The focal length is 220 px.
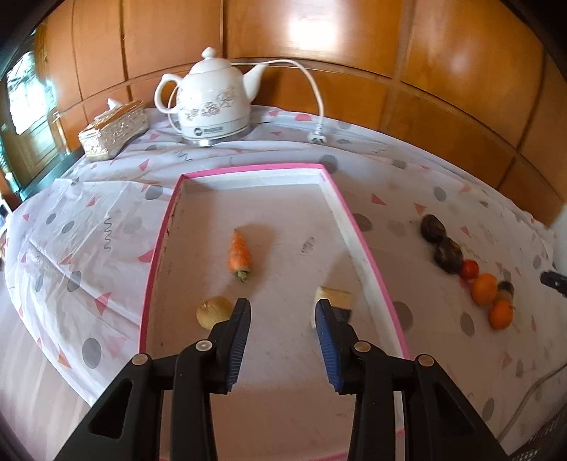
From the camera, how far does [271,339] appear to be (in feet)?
0.530

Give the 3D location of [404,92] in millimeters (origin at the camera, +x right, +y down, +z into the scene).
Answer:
(263, -332, 325)

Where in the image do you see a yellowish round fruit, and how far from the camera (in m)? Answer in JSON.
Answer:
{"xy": [214, 312], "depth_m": 0.151}

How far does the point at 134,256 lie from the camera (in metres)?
0.207

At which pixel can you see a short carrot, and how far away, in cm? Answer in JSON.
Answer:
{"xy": [240, 254], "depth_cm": 18.9}

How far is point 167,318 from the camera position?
0.539 feet

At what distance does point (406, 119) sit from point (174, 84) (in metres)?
0.607

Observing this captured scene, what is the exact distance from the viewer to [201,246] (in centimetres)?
21.6

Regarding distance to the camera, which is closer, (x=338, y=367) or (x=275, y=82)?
(x=338, y=367)

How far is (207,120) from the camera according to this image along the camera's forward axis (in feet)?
1.091

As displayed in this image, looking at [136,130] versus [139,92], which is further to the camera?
[139,92]

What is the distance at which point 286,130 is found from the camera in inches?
16.54

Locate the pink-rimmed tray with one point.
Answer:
[369,248]

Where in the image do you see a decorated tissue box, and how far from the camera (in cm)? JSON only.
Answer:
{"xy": [113, 129], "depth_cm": 34.4}

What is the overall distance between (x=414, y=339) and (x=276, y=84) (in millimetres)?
529

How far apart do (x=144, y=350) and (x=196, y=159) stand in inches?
12.04

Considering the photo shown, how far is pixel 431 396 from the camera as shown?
43mm

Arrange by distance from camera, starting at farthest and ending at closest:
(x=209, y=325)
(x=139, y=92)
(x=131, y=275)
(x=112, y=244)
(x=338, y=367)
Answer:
(x=139, y=92), (x=112, y=244), (x=131, y=275), (x=209, y=325), (x=338, y=367)

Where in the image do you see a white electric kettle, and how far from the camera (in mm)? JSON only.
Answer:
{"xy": [213, 103], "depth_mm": 311}

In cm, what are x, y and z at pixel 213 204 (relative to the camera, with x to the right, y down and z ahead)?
(-8.5, -5.2, 25.6)

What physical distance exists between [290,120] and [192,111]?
0.702ft

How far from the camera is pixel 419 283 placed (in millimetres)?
205

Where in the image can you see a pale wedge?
(335,300)
